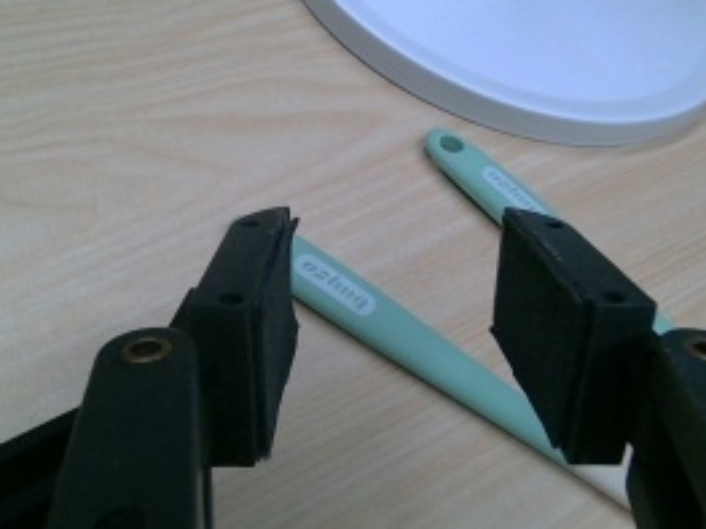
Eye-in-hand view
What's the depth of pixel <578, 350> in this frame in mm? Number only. 79
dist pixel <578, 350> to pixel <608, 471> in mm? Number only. 87
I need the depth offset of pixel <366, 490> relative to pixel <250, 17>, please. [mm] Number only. -73
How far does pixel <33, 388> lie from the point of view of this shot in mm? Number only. 133
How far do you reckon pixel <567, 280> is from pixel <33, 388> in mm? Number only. 118
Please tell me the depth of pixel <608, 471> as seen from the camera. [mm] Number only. 148
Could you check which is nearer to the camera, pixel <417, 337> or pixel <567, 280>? pixel <567, 280>
